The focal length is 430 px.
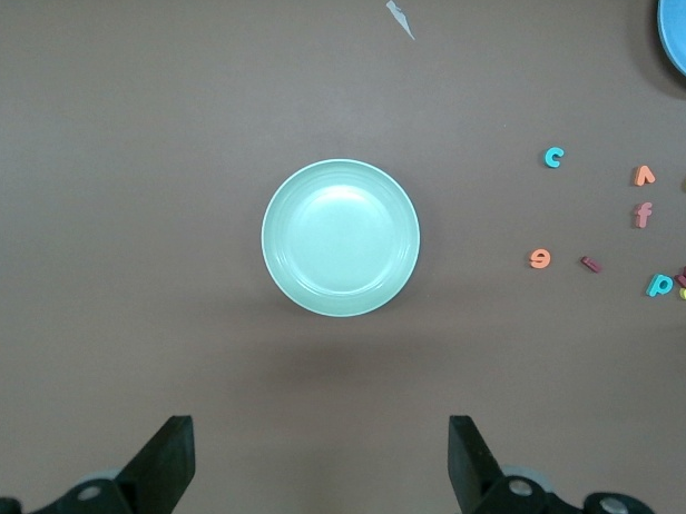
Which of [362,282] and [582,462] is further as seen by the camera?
[582,462]

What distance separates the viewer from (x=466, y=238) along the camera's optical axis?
0.561 meters

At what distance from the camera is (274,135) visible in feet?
1.794

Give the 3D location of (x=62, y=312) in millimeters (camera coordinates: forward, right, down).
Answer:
(580, -376, 74)

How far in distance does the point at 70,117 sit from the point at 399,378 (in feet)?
1.784

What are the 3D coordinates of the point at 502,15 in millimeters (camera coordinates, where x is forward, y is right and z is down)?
(525, 196, -297)

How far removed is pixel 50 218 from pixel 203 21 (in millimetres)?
319

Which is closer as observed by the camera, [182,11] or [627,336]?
[182,11]

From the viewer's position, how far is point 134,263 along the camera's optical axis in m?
0.570

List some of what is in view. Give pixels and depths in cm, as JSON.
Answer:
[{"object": "green plate", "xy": [340, 238], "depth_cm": 55.7}]

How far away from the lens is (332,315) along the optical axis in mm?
550

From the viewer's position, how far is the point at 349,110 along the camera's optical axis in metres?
0.542

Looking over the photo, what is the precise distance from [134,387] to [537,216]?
0.589m

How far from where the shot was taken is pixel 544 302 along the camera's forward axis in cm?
57.1

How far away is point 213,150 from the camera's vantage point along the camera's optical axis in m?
0.550

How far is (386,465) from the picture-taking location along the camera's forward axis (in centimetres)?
60.3

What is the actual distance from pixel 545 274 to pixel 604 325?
11.1 cm

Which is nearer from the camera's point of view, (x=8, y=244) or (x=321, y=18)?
(x=321, y=18)
